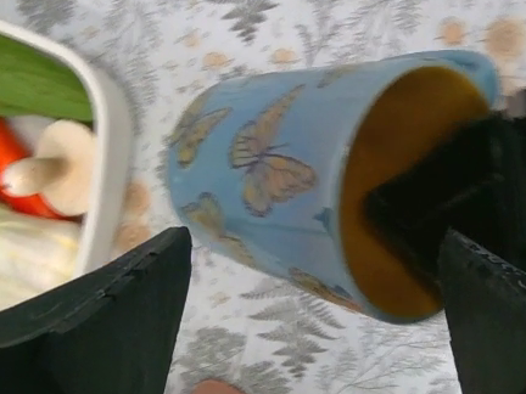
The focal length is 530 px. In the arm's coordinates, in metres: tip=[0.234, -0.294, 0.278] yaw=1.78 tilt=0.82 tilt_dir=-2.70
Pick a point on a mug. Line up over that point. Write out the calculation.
Mug: pixel (287, 189)
Going straight down, the gripper lands at: (311, 235)
Offset right in the image ≈ -0.008 m
Offset up in the image ≈ 0.013 m
Image right, in the arm's axes = (cos(yaw), sin(yaw)) = (cos(1.78), sin(1.78)) = (-0.208, 0.978)
Image up, in the arm's axes = (-sin(yaw), cos(yaw)) = (-0.978, -0.208)
Move = offset right × image right + offset up × image up = -0.008 × (-0.208, 0.978) + 0.013 × (-0.978, -0.208) = (-0.011, -0.011) m
New position = tip + move = (0.234, -0.294) + (-0.011, -0.011) = (0.223, -0.305) m
Length of the move = √((-0.011)² + (-0.011)²) = 0.016 m
Lined up before the move (within 0.02 m)? 0.016 < 0.02, so yes
